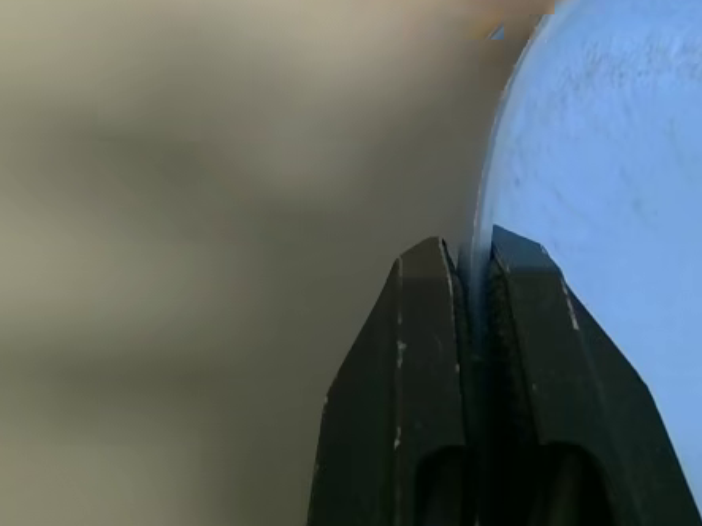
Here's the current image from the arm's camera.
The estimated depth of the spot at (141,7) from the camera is 0.152 metres.
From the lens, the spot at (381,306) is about 0.076 metres away.
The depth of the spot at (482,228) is 0.087 metres.
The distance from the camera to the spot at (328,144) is 0.155 metres.
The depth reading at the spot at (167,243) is 0.134 metres.
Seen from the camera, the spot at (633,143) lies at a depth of 0.139 metres.
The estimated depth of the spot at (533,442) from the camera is 0.061 metres.
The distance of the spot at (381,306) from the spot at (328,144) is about 0.086 metres.
